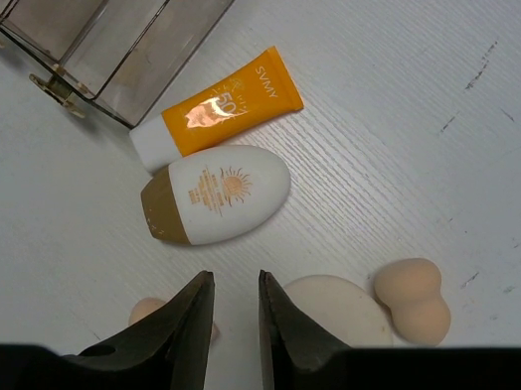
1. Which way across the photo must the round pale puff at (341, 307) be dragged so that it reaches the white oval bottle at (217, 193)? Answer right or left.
left
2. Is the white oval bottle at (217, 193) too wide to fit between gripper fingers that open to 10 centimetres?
nope
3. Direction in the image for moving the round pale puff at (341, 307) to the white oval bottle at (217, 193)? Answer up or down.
up
